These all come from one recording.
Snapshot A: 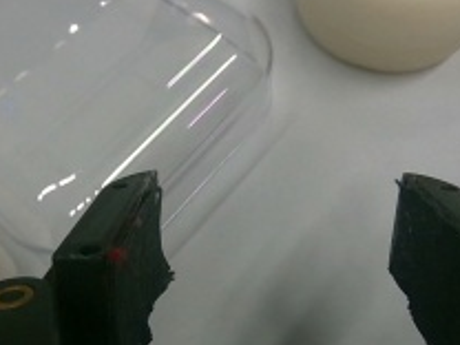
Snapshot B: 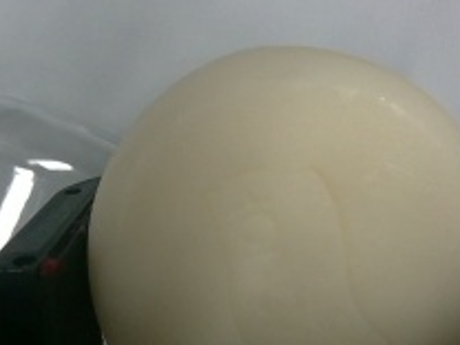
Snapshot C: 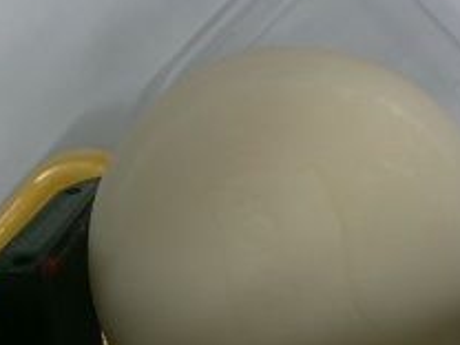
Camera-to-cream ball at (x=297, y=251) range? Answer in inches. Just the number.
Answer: 2.7
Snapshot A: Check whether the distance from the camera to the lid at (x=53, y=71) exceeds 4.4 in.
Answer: Yes.
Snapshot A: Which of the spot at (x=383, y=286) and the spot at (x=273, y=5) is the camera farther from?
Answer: spot at (x=273, y=5)
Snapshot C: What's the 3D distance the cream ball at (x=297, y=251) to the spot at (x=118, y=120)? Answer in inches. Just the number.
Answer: 4.7
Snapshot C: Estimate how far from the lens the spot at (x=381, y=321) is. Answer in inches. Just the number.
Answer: 2.8
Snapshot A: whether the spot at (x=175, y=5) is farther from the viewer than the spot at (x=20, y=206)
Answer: Yes.
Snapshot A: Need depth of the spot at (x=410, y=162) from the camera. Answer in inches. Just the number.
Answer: 5.9
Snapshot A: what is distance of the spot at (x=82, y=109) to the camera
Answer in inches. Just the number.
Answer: 6.4
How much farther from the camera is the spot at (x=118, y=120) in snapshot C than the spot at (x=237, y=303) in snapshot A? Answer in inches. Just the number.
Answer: 1.6
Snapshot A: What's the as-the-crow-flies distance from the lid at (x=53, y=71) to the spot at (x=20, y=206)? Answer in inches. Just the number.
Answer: 2.0
